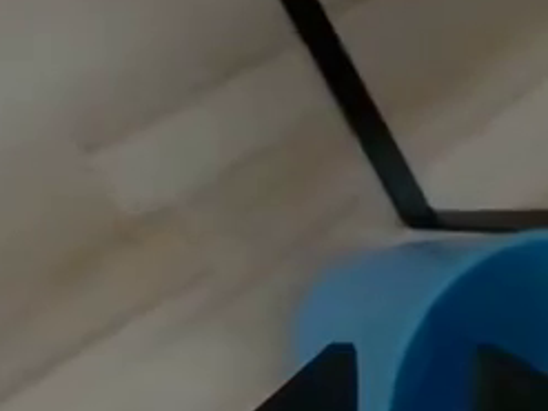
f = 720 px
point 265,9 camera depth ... 0.226 metres
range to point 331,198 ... 0.231 metres
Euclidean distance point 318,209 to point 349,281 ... 0.032 metres
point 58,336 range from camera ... 0.209 metres
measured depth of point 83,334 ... 0.211 metres
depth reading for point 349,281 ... 0.207 metres
